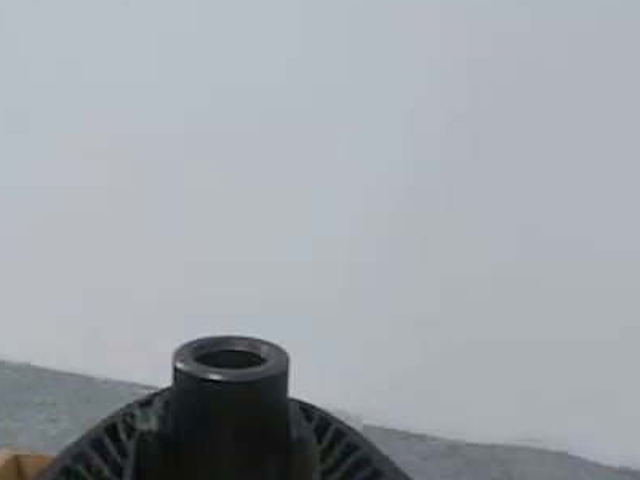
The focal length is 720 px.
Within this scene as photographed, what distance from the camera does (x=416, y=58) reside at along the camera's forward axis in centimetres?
38.5

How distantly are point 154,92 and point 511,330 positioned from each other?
9.52 inches

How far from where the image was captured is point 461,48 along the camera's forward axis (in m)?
0.38

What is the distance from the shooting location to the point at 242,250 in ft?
1.38

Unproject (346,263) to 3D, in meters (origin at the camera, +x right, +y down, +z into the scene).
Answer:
(0.015, 0.013, 0.415)

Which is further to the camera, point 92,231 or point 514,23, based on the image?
point 92,231

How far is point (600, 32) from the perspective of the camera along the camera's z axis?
1.227 ft

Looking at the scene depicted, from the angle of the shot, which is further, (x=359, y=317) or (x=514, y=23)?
(x=359, y=317)

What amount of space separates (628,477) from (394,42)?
26.7 cm

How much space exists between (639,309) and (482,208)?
101 mm

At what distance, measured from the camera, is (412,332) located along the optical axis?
420 mm

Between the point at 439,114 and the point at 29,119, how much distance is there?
233 millimetres

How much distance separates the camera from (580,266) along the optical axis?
1.317 feet

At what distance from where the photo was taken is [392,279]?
41.4cm

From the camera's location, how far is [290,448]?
0.12 m

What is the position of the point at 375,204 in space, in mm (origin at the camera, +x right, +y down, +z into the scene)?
(31, -20, 405)

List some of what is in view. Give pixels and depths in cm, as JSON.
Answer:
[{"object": "black sleeve", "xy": [231, 380], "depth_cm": 10.7}]
